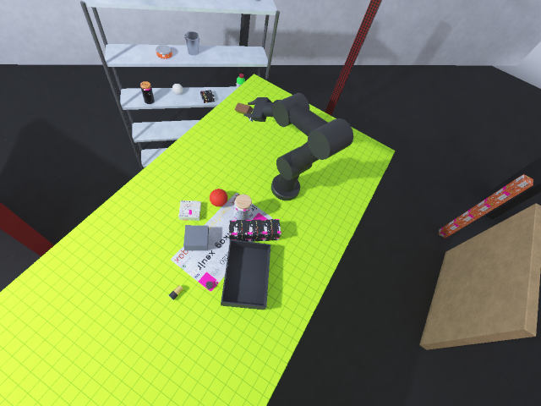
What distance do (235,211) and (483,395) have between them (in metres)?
2.032

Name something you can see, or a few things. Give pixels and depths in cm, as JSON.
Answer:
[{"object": "jar", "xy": [243, 207], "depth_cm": 115.8}, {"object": "bin", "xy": [246, 275], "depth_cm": 114.1}, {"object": "box", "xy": [254, 230], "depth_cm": 117.0}]

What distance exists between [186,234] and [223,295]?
271 mm

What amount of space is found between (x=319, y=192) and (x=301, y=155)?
1.201 ft

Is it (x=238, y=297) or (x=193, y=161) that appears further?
(x=193, y=161)

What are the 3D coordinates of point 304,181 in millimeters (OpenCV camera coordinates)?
(166, -104, 1420)

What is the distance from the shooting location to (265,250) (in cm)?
120.5

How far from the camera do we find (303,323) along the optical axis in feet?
3.568

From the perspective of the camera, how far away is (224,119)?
154.1 cm

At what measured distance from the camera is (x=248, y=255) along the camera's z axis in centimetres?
118.2

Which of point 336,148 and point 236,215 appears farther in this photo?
point 236,215

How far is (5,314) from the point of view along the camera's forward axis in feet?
3.136

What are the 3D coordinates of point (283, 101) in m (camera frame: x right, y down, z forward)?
(0.050, -0.390, 1.124)

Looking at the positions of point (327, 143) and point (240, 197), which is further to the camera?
point (240, 197)

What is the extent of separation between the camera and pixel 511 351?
2.046m

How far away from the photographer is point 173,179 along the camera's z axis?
1.310 m

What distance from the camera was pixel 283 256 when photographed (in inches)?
47.54

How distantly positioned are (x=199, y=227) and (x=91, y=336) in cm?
49.7
